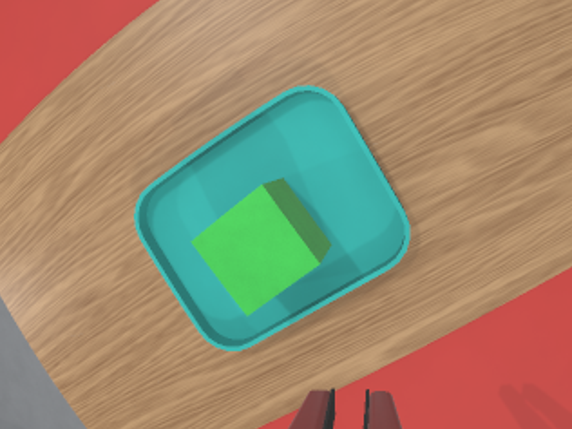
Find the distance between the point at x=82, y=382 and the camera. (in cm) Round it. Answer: 43 cm
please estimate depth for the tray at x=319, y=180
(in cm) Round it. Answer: 35 cm
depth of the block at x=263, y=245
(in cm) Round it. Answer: 30 cm
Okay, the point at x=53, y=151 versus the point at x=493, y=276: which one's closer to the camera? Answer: the point at x=493, y=276
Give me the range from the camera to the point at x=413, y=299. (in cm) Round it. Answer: 35 cm
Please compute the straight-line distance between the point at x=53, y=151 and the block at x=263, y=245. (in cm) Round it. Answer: 22 cm
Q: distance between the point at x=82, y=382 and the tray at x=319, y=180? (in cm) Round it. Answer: 29 cm
